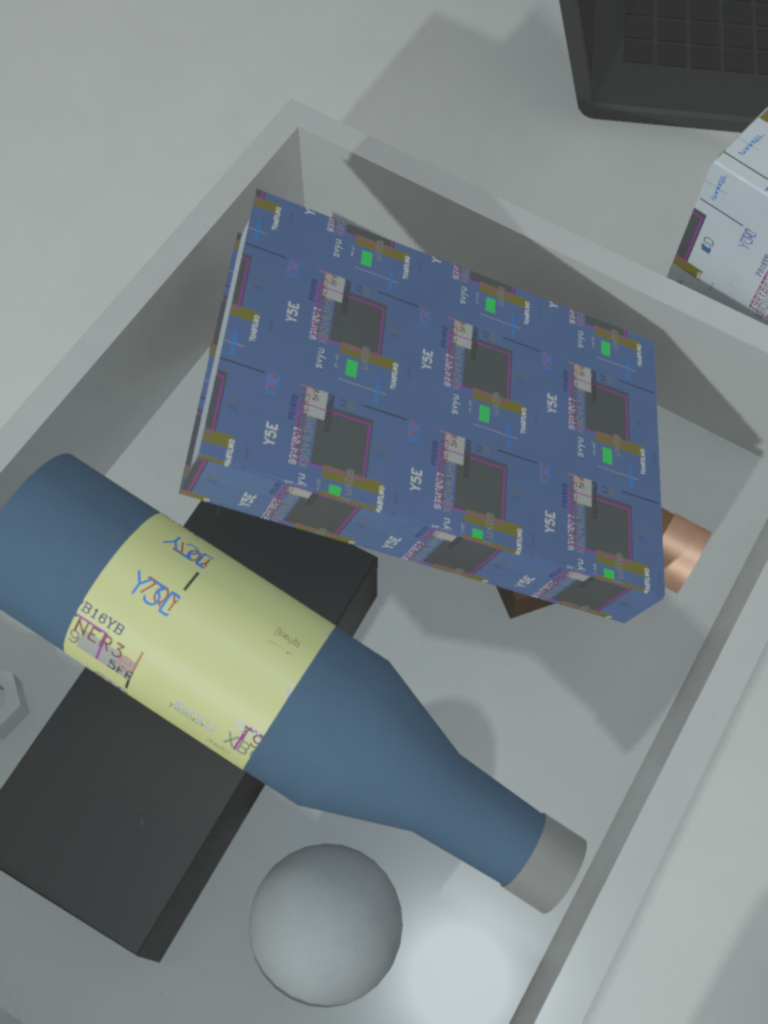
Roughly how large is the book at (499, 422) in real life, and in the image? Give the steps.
Actual size ≈ 18.5 cm
Opposite edges: (213, 340), (659, 469)
Size in pixels = √((659 − 213)² + (469 − 340)²) = 464 px
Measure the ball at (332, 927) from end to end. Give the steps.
Actual size ≈ 5.5 cm
Opposite edges: (253, 901), (398, 949)
Size in pixels = √((398 − 253)² + (949 − 901)²) = 153 px
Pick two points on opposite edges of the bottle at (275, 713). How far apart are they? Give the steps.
Actual size ≈ 5.9 cm
Opposite edges: (240, 767), (334, 625)
Size in pixels = √((334 − 240)² + (767 − 625)²) = 170 px
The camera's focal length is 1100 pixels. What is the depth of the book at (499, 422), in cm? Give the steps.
Depth = focal length × actual size ÷ size in pixels = 1100 × 18.5 ÷ 464 = 43.9 cm
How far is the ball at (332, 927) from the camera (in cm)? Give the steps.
Depth = focal length × actual size ÷ size in pixels = 1100 × 5.5 ÷ 153 = 39.5 cm
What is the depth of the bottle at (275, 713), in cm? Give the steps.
Depth = focal length × actual size ÷ size in pixels = 1100 × 5.9 ÷ 170 = 38.2 cm
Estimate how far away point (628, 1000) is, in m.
0.424
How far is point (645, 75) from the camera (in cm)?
61.5
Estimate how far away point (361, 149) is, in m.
0.507
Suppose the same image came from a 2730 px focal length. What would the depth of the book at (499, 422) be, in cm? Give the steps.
Depth = focal length × actual size ÷ size in pixels = 2730 × 18.5 ÷ 464 = 108.8 cm
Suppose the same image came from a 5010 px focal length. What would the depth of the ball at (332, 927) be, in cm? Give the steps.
Depth = focal length × actual size ÷ size in pixels = 5010 × 5.5 ÷ 153 = 180.1 cm
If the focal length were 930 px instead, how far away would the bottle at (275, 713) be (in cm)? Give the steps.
Depth = focal length × actual size ÷ size in pixels = 930 × 5.9 ÷ 170 = 32.3 cm
